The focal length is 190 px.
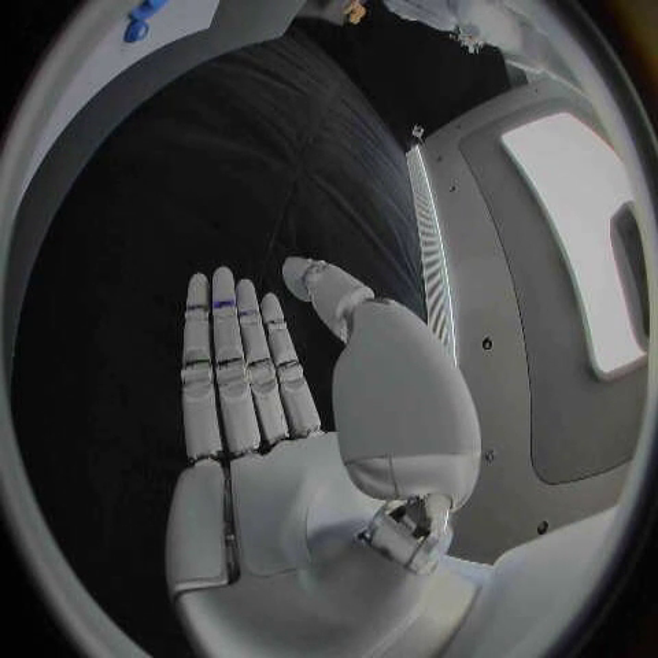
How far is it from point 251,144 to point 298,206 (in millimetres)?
307

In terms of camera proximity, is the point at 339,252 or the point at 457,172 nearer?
the point at 339,252

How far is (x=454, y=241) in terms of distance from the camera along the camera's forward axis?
1.434 m

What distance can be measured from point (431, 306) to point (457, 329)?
302mm

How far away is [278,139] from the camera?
686 millimetres

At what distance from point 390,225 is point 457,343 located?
0.954 m

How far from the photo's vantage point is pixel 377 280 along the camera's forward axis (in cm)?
104.9

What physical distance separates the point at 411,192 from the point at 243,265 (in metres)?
2.279

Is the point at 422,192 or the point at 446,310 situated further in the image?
the point at 422,192

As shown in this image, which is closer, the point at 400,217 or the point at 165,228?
the point at 165,228

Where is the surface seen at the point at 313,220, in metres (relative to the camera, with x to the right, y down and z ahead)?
(-0.045, -0.389, 0.768)

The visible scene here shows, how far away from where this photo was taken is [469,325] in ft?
4.044

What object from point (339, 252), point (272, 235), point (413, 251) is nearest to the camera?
point (272, 235)

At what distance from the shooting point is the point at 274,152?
66.5cm

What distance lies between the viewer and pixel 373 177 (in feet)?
4.079

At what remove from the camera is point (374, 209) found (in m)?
1.163

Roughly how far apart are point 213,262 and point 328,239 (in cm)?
51.5

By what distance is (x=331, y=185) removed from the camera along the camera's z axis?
2.897 ft

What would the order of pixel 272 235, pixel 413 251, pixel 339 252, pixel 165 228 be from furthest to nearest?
pixel 413 251 → pixel 339 252 → pixel 272 235 → pixel 165 228

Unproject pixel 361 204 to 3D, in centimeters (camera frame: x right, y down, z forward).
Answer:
(23.9, -62.5, 105.0)

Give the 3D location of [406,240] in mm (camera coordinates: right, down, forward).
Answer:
(734, -623, 1462)

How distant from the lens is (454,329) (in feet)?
4.412

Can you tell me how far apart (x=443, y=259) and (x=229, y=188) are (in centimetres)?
177.8
